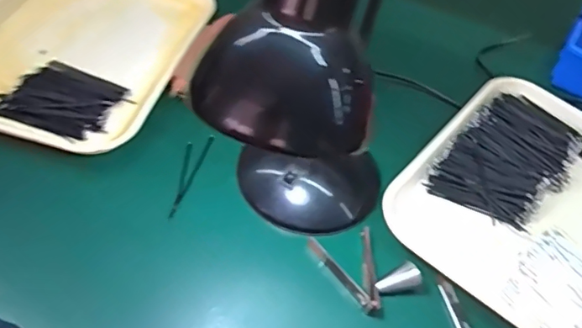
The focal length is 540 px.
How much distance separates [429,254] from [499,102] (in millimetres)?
230

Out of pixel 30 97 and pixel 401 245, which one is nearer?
pixel 401 245

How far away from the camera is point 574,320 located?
0.439 metres

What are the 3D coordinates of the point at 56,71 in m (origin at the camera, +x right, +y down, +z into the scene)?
(-0.249, -0.098, 0.573)

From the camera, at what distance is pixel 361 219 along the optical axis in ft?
1.632

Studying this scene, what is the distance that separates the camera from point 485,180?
52.6 cm

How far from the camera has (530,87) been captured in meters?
0.627

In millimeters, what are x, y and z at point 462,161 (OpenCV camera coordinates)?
(173, -2, 540)

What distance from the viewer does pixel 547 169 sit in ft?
1.765

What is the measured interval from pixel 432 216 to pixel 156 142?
0.891ft

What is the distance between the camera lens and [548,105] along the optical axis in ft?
2.041

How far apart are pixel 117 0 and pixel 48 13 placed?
8.1 centimetres

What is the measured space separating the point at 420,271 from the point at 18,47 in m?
0.475

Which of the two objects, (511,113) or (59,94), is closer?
(59,94)

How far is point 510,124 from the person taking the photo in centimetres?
58.3

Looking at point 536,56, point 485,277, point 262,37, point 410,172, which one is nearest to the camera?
point 262,37

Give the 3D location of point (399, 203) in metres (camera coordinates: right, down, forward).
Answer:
(0.102, 0.037, 0.504)

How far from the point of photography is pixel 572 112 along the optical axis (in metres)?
0.616

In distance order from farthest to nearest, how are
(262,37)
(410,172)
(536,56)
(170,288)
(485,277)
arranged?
(536,56), (170,288), (410,172), (485,277), (262,37)

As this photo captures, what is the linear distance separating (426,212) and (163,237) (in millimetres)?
271

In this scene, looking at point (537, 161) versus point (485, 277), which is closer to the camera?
point (485, 277)

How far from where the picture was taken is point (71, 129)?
20.61 inches

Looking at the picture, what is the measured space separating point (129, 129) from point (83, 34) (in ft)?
0.584
